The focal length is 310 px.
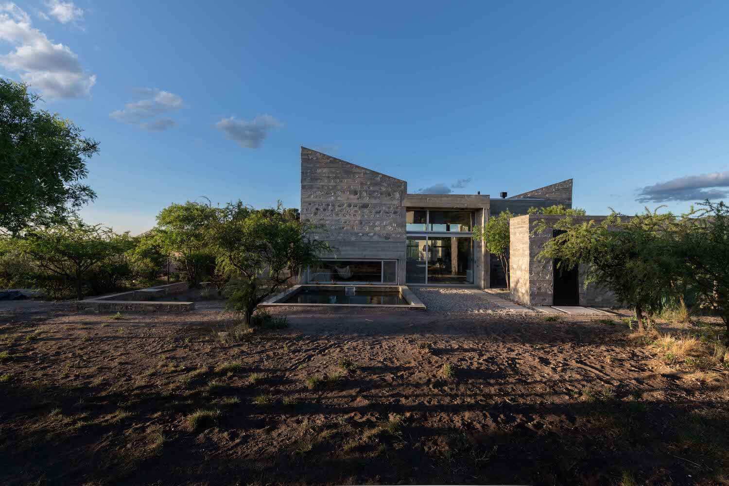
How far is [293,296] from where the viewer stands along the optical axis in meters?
13.1

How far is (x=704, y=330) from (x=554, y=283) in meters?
5.32

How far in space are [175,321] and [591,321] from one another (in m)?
11.1

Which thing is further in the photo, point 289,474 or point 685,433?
point 685,433

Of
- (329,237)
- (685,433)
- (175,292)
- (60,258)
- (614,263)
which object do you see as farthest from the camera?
(329,237)

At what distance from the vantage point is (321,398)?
161 inches

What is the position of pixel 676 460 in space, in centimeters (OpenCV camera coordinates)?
(303, 212, 305)

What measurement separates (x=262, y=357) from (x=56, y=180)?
16.4 ft

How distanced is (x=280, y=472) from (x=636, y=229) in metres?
7.72

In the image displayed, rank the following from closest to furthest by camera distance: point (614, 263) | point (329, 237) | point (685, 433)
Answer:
1. point (685, 433)
2. point (614, 263)
3. point (329, 237)

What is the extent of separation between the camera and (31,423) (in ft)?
11.5

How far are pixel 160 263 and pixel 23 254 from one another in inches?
211

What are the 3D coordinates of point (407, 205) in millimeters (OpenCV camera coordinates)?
(2368, -2070, 17484)

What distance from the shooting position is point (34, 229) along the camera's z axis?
705cm

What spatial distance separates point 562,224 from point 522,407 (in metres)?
7.40

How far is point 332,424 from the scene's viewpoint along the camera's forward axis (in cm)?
354

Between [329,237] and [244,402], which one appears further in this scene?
[329,237]

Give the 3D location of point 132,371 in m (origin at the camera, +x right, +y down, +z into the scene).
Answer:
(-3.64, 2.01, 4.92)

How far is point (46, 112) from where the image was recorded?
674 centimetres

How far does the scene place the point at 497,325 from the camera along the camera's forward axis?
26.1 ft

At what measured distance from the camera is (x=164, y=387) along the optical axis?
14.3 feet

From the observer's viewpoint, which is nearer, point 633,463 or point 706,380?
point 633,463

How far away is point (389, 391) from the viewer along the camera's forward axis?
426 centimetres
